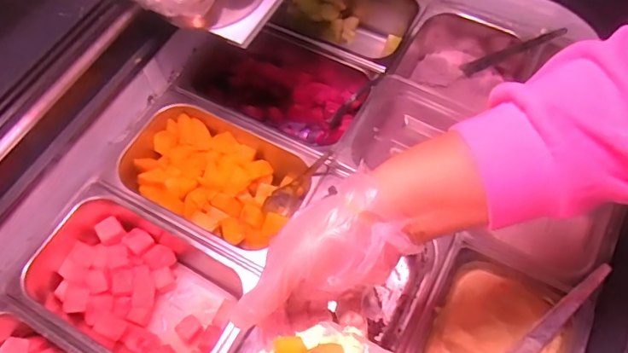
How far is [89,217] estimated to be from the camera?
625 millimetres

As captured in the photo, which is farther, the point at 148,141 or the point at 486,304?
the point at 148,141

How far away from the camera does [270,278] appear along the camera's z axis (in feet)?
1.082

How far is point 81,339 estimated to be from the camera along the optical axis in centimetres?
52.4

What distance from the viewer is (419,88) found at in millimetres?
648

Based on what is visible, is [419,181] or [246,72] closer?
[419,181]

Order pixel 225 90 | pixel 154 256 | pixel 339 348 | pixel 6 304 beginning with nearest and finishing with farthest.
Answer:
1. pixel 339 348
2. pixel 6 304
3. pixel 154 256
4. pixel 225 90

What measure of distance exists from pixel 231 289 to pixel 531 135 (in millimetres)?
439

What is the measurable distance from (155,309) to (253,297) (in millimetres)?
336

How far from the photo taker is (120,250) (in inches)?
23.87

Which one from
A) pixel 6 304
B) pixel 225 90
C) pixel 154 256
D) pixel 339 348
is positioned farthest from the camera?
pixel 225 90

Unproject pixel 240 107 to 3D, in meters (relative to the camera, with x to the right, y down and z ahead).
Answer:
(-0.111, -0.104, 0.722)

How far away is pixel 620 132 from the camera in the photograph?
0.957 feet

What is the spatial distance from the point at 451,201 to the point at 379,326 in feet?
1.108

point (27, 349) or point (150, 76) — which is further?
point (150, 76)

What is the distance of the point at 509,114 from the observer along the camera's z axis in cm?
32.1

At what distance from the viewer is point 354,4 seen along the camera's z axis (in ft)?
2.647

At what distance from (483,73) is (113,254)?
23.07 inches

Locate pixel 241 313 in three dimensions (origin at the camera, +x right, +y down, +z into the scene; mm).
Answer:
(-49, 94, 329)

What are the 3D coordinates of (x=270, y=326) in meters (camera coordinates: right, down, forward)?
(-0.032, 0.110, 0.353)

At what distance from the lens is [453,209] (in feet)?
1.060

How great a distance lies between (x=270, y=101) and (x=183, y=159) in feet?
0.533

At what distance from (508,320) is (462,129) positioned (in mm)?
312
